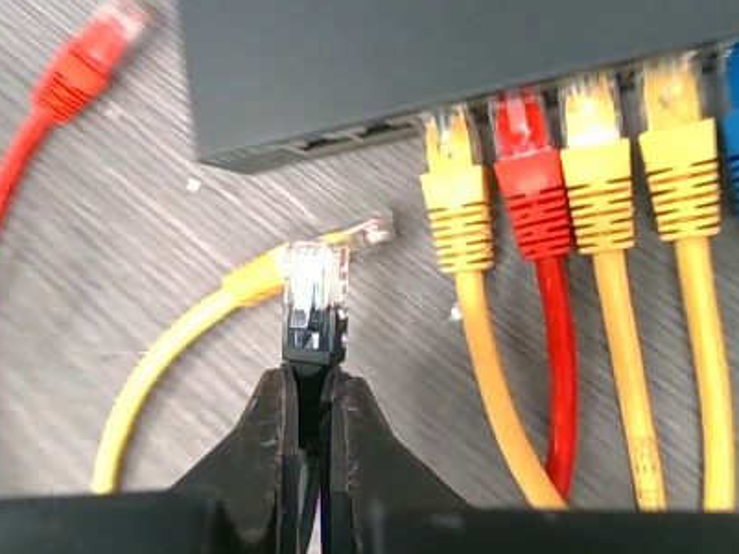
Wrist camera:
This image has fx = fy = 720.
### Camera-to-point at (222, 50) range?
about 0.164 meters

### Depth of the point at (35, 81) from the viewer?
about 0.214 meters

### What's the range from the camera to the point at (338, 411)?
about 0.120 meters

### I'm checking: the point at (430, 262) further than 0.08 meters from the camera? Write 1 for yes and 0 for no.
1

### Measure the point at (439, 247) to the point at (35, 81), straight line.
about 0.139 meters

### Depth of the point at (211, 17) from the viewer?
about 0.164 meters

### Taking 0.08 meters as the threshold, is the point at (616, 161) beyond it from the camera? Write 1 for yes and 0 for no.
1

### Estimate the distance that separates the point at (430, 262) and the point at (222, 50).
about 0.068 meters

